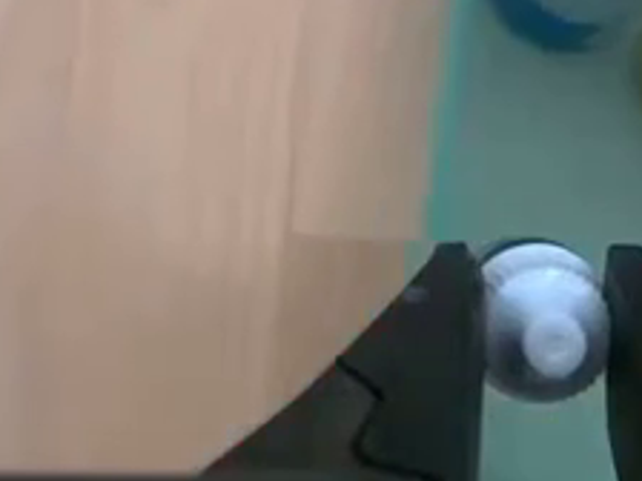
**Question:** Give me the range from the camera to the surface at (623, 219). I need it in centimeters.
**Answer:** about 19.7 centimeters

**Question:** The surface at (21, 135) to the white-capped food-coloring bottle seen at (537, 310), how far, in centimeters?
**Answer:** about 13.7 centimeters

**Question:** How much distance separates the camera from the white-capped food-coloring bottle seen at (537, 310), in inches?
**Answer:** about 3.7 inches

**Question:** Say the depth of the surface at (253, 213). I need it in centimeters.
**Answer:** about 19.7 centimeters

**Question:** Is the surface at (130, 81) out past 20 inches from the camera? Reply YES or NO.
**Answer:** NO

